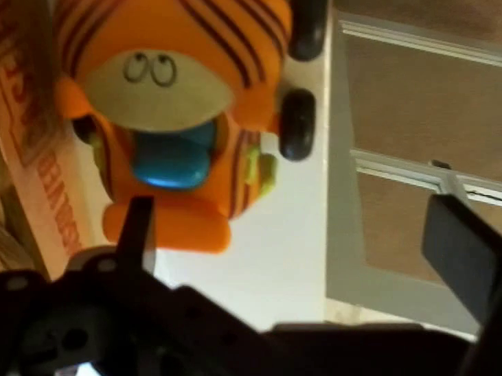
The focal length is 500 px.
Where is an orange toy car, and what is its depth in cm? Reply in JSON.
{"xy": [181, 20], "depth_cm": 14.3}
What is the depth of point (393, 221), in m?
0.579
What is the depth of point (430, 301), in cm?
42.8
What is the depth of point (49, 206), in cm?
22.1
